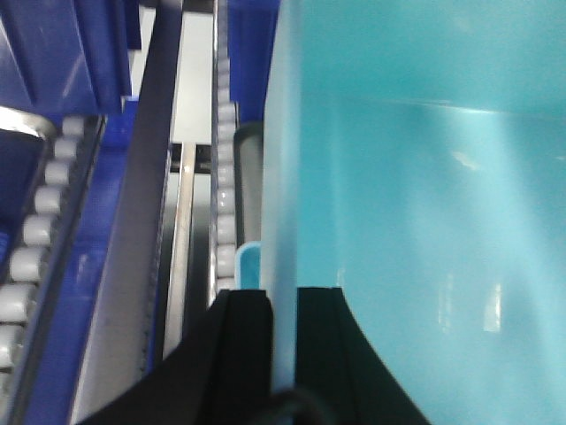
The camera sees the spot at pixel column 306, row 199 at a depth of 21.3 centimetres.
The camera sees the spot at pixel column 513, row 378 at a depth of 19.7 centimetres.
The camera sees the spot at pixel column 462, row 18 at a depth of 21.4 centimetres.
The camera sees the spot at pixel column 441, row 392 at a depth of 19.4 centimetres.
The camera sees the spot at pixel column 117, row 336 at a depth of 34.1 centimetres.
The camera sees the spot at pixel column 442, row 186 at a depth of 21.5 centimetres.
